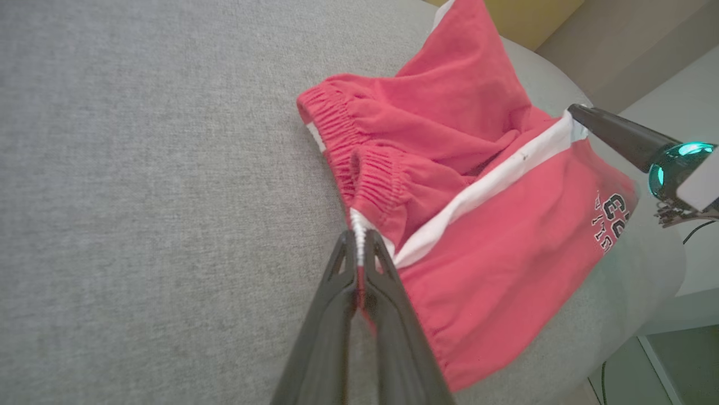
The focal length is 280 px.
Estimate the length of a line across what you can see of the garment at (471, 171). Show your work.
Real size ≈ 17.5 cm
Opposite edges: (406, 65), (557, 310)
Size in the image = sqrt((557 - 406)^2 + (310 - 65)^2) = 288 px
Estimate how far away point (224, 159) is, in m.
0.13
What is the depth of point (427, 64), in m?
0.18
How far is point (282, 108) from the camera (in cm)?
15.7
